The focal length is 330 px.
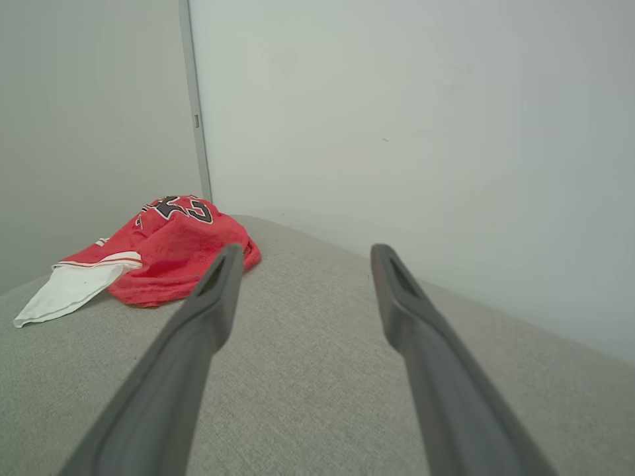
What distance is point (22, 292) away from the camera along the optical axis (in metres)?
0.413

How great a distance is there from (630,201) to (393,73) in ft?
1.240

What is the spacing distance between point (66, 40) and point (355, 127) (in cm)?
63.1

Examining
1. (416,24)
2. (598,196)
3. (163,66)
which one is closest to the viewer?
(598,196)

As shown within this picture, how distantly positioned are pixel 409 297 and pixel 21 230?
0.895 meters

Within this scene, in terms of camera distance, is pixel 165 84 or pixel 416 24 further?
pixel 165 84

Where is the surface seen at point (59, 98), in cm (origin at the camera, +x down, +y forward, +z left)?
(-29.9, 64.8, 55.4)

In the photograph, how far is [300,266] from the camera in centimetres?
46.9

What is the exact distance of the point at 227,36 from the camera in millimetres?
759

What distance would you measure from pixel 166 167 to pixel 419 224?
0.702m

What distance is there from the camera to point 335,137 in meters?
0.658

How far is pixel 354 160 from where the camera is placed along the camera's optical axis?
643mm

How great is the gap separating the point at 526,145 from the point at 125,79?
2.762ft

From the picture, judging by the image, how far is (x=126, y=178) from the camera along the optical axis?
0.814m

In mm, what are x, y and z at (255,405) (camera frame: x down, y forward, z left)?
(138, 264, 51)

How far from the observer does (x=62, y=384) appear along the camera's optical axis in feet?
0.919

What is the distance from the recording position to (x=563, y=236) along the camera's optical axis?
0.461m

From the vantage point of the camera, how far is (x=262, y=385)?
282 millimetres

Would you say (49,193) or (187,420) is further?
(49,193)

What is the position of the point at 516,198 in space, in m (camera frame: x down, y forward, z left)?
(-0.059, 0.484, -0.294)

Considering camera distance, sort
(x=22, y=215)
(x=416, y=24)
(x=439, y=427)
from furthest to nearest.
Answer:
(x=22, y=215), (x=416, y=24), (x=439, y=427)

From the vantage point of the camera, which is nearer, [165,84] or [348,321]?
[348,321]

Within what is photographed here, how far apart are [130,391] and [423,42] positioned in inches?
23.12
